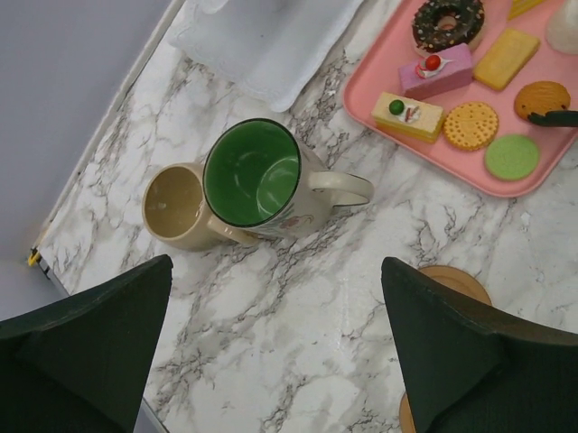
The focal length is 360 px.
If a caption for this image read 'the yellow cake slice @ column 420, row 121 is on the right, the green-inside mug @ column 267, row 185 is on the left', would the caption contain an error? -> no
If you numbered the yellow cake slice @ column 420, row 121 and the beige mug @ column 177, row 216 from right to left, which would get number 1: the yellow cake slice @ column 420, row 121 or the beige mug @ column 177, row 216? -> the yellow cake slice
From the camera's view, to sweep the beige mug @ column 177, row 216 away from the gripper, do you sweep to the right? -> no
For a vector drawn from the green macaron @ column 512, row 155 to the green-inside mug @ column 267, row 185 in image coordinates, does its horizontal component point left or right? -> left
